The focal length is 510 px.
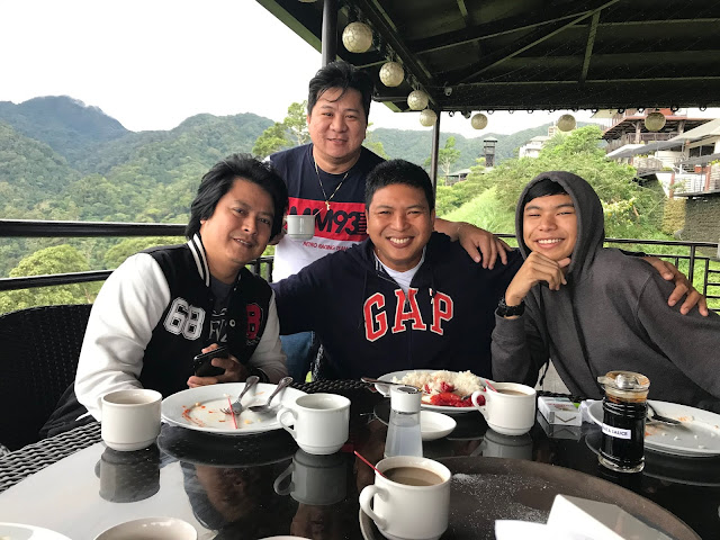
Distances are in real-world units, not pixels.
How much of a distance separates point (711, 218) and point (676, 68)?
16.1 m

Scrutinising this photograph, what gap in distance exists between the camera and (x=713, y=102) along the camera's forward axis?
606 centimetres

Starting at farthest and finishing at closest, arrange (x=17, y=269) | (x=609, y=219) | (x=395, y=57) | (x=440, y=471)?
1. (x=609, y=219)
2. (x=17, y=269)
3. (x=395, y=57)
4. (x=440, y=471)

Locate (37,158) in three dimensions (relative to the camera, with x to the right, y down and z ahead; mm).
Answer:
(-12306, -4274, 19422)

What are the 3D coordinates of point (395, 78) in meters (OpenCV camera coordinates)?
(0.29, -1.59, 4.23)

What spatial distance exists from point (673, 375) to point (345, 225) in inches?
55.6

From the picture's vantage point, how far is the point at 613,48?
17.9ft

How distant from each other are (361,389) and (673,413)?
0.77 metres

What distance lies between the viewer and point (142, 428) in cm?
98

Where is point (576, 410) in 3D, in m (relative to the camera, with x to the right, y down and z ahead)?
(0.51, 0.33, 1.20)

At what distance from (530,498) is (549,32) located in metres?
4.92

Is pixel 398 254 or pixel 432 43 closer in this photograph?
pixel 398 254

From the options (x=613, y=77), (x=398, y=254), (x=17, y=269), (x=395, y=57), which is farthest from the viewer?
(x=17, y=269)

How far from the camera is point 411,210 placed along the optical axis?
1.89m

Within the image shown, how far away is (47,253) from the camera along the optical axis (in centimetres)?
1407

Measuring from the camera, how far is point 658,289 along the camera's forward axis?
1.60m

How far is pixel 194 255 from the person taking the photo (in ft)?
5.23

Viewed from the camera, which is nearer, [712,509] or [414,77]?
[712,509]

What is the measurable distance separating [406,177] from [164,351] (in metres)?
1.04

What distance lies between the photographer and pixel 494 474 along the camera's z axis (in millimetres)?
904

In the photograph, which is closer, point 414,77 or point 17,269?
point 414,77

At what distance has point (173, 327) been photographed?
4.93ft

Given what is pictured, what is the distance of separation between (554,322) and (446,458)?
0.98 m
